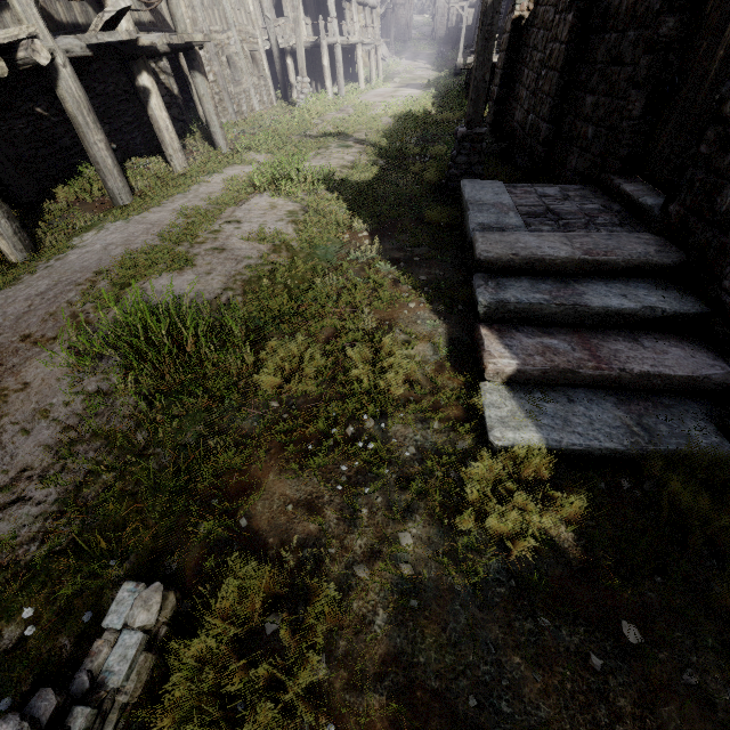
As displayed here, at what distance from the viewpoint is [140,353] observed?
153 inches

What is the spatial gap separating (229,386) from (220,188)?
20.1 ft

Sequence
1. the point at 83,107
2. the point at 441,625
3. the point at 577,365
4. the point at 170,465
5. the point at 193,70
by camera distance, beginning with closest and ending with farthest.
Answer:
the point at 441,625 < the point at 170,465 < the point at 577,365 < the point at 83,107 < the point at 193,70

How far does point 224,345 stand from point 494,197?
473cm

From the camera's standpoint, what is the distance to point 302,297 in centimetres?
502

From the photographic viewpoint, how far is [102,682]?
196 centimetres

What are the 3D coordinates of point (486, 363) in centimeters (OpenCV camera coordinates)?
(117, -2, 351)

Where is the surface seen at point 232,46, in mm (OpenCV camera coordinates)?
(-5413, -12986, 14867)

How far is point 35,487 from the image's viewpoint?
2875 millimetres

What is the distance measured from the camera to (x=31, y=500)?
284 centimetres

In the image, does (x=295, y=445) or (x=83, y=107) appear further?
(x=83, y=107)

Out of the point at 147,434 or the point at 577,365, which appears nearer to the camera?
the point at 147,434

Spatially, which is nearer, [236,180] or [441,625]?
[441,625]

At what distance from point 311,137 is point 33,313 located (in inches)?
407

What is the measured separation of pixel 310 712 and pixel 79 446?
2759 millimetres

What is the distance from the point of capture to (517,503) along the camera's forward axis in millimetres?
2943

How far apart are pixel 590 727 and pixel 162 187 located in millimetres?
10291

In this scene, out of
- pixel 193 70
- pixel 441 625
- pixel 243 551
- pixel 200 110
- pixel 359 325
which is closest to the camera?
pixel 441 625

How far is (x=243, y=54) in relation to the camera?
15688 millimetres

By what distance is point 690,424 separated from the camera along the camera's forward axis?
130 inches

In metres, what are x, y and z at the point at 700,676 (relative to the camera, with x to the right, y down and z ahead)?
(2.00, 1.86, 2.17)

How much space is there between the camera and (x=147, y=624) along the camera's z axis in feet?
7.07

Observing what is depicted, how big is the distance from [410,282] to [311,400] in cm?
246
